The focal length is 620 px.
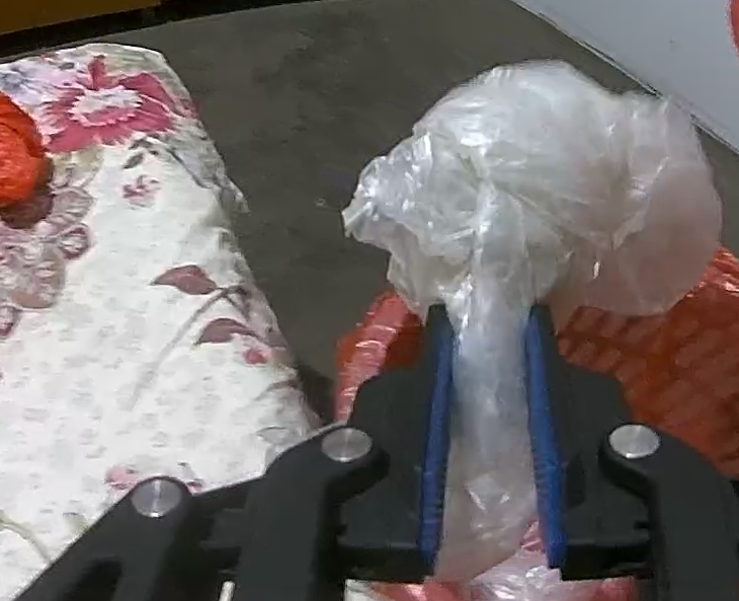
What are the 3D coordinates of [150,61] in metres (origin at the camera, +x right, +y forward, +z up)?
(-0.191, 0.473, 0.188)

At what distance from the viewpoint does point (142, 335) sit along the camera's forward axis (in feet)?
0.937

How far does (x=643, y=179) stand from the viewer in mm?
114

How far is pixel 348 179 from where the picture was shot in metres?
1.189

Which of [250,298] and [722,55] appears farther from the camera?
[722,55]

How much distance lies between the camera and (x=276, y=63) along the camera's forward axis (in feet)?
4.830

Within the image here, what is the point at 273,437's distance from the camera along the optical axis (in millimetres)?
256

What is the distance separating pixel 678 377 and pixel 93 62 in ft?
1.642

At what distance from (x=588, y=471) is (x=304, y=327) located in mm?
874

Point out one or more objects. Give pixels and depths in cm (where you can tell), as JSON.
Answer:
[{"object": "clear plastic bag", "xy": [545, 191]}, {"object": "red basket", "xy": [707, 374], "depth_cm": 36.5}]

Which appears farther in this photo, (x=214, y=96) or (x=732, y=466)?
(x=214, y=96)

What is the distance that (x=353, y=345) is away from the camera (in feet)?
0.991

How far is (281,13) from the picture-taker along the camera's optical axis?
1663 mm

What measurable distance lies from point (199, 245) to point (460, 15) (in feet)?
5.600

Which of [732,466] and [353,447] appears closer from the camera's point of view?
[353,447]

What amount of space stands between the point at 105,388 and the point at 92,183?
5.97 inches

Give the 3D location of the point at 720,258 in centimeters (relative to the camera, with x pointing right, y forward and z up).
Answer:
(21.5, 34.1, 1.9)

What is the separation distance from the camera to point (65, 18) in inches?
56.52
